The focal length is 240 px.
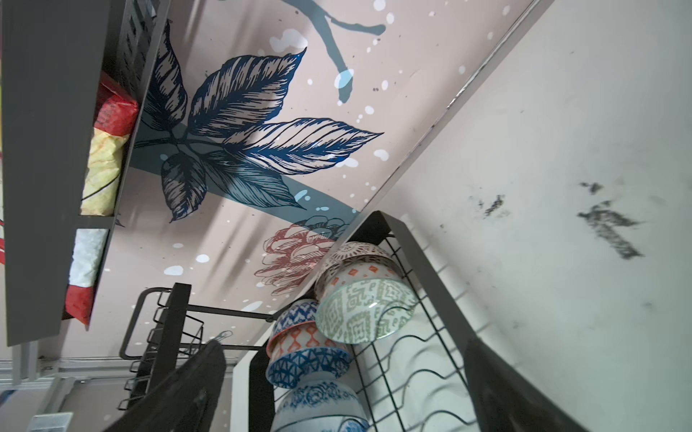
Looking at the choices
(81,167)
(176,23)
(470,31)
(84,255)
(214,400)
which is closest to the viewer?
(214,400)

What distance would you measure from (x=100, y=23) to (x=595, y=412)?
39.6 cm

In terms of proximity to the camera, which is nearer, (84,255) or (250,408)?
(84,255)

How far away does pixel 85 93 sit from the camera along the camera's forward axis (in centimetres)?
14.8

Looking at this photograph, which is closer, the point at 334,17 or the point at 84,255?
the point at 84,255

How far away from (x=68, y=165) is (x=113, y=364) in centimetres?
67.6

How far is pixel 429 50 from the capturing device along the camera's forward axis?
338 millimetres

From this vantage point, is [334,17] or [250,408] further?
[250,408]

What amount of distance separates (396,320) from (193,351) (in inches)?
12.64

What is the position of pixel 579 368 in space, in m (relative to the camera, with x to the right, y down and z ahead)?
(0.183, 0.114, 0.189)

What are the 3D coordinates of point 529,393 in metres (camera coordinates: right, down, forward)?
(0.050, 0.046, 0.066)

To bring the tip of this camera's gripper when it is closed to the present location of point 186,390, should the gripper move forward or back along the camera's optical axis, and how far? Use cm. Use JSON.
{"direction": "back", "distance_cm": 2.1}

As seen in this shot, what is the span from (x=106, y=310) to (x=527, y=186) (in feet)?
2.48

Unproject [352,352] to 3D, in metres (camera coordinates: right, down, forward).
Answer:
(0.011, 0.190, 0.352)

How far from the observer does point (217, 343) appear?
90mm

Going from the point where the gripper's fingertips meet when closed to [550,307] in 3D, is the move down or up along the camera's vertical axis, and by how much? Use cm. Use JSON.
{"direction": "down", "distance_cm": 2.7}

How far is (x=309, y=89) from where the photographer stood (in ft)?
1.10

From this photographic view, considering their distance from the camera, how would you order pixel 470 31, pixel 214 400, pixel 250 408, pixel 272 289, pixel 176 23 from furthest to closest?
pixel 272 289 > pixel 250 408 > pixel 470 31 > pixel 176 23 > pixel 214 400

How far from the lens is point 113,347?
22.62 inches

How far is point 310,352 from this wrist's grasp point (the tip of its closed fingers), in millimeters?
242

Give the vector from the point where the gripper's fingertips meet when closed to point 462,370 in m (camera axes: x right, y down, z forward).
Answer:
(0.113, 0.092, 0.138)

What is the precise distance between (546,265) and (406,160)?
257mm

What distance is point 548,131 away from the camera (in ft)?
0.83

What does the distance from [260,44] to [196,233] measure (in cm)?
31.7

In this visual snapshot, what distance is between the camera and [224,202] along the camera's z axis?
0.42 meters

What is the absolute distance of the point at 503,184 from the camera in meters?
0.27

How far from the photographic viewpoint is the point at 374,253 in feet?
0.94
